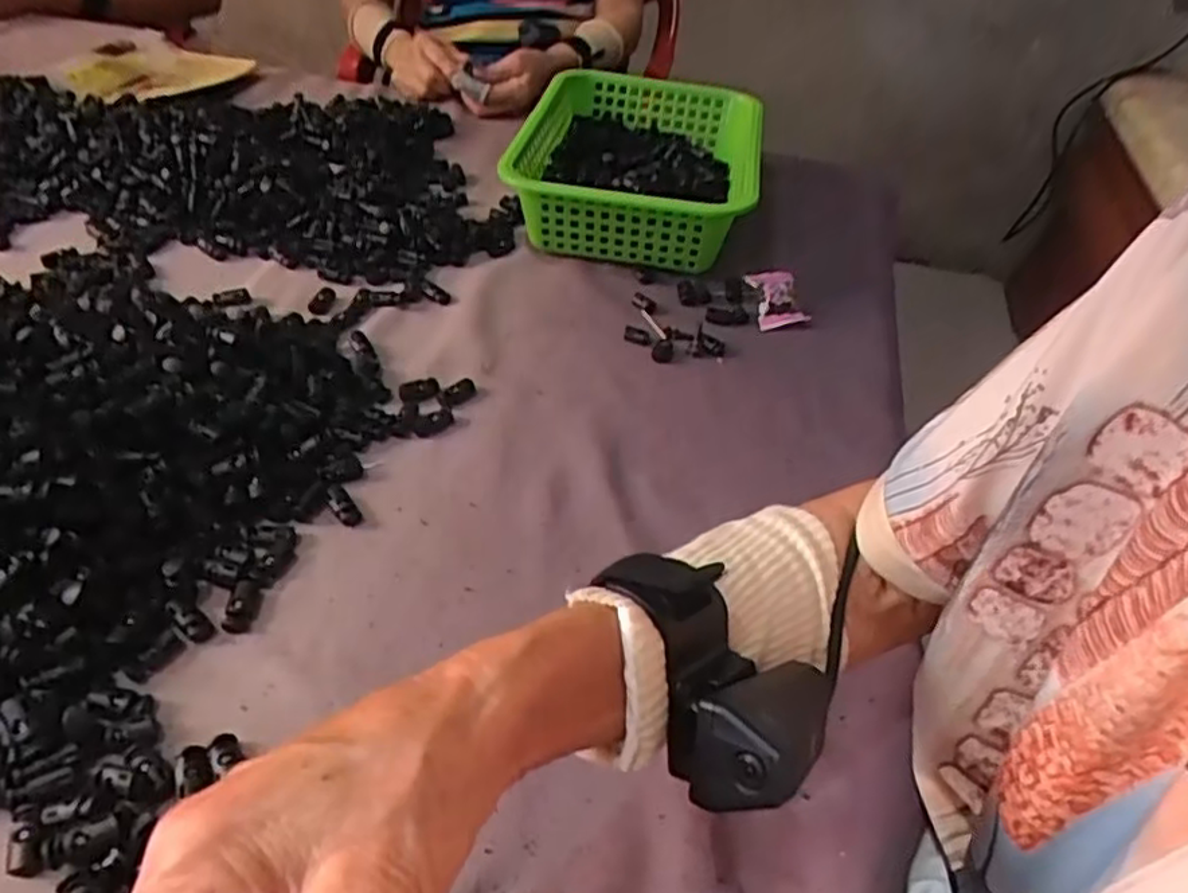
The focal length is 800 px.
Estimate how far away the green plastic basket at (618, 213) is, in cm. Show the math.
Opposite edges: (497, 168), (762, 168)
Physical size ~ 26.0 cm
Apparent size = 762 - 497 = 265 px
Depth = focal length * physical size / apparent size = 800 * 26.0 / 265 = 78.5 cm
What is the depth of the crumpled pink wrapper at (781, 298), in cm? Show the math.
Opposite edges: (768, 271), (786, 328)
Physical size ~ 5.1 cm
Apparent size = sqrt((786 - 768)**2 + (328 - 271)**2) = 60 px
Depth = focal length * physical size / apparent size = 800 * 5.1 / 60 = 68.0 cm
